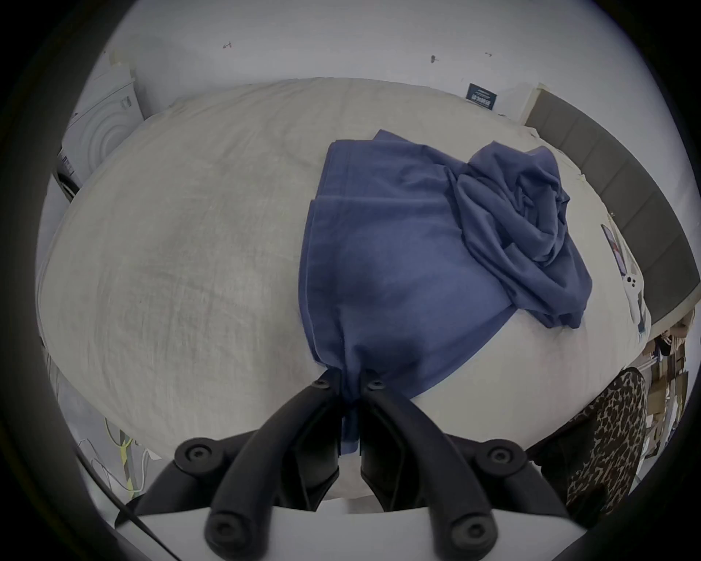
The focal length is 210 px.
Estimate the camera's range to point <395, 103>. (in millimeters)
Seen from the camera, point <395, 103> lies at a depth of 360 mm.
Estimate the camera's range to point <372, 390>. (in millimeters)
Seen from the camera, point <372, 390> lies at a depth of 81 mm.
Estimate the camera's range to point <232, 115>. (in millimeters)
Seen from the camera, point <232, 115> lies at a depth of 293 mm.
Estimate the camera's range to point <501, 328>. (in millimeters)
Seen from the camera, point <501, 328> lies at a depth of 140 mm.
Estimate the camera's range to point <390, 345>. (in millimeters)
Seen from the camera, point <390, 345> lies at a depth of 121 mm.
